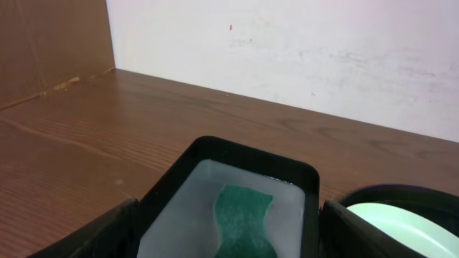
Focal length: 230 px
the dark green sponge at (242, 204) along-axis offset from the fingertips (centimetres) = 13.6
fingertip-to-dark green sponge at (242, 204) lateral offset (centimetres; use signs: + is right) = 1.5
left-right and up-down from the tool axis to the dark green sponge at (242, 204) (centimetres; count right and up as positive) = [1.5, -12.8]
